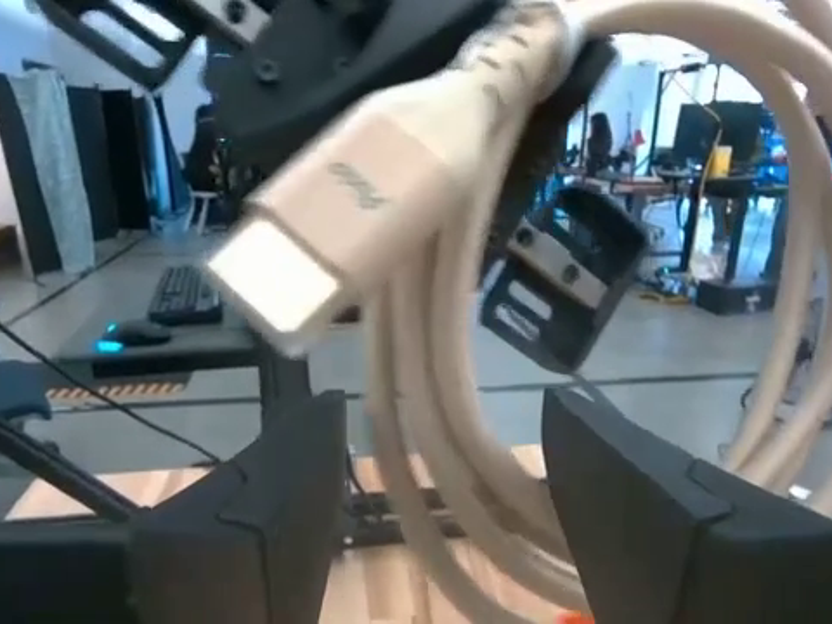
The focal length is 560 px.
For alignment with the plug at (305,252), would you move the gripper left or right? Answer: left
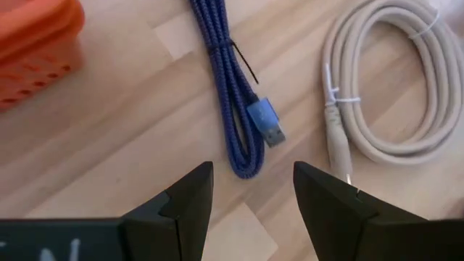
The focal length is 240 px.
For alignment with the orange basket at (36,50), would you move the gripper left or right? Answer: left
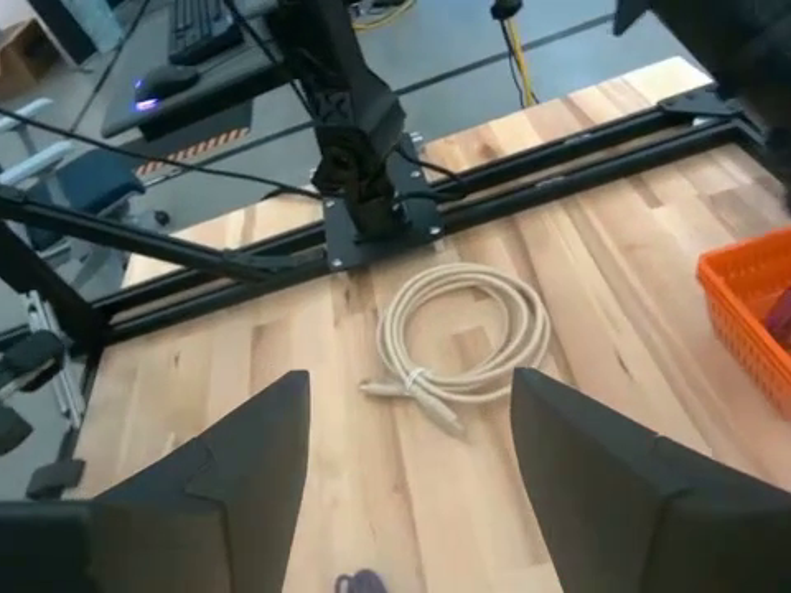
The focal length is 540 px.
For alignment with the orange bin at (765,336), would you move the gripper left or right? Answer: right
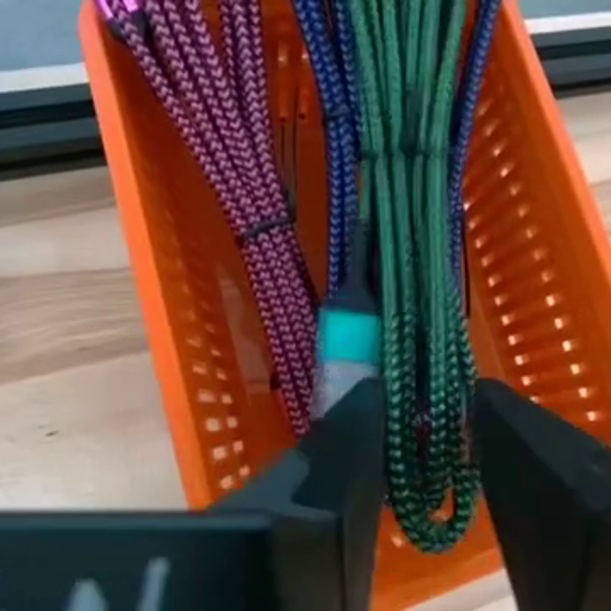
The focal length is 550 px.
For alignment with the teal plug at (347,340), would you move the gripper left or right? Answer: left
